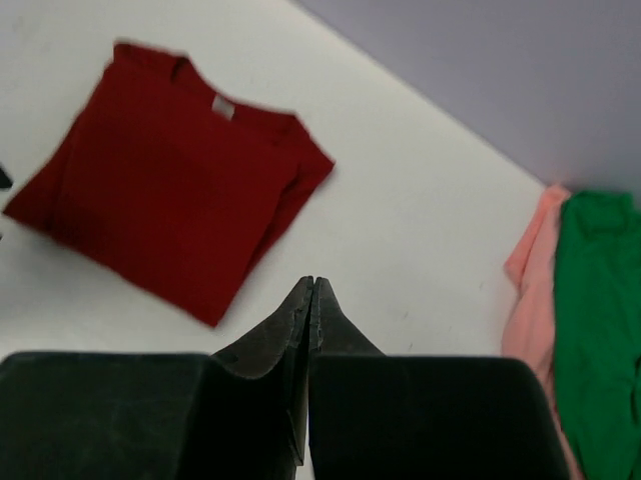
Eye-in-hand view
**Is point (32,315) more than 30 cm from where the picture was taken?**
Yes.

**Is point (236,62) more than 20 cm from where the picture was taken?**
Yes.

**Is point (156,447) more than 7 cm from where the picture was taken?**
No.

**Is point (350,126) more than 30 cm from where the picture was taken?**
Yes.

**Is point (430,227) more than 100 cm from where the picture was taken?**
No.

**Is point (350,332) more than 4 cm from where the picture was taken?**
Yes.

